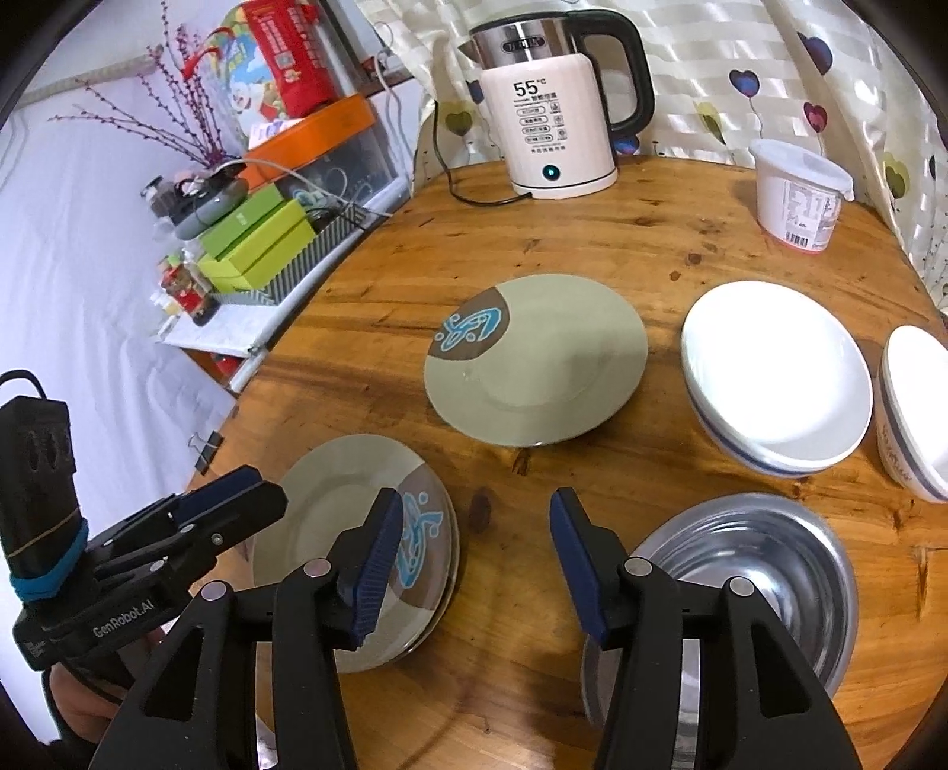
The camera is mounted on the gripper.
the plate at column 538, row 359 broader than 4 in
yes

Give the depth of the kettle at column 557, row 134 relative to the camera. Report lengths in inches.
12.4 in

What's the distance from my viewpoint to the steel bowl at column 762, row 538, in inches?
4.4 in

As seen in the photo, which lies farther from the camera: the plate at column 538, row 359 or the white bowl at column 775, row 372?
the plate

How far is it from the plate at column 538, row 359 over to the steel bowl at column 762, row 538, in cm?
17.6 cm

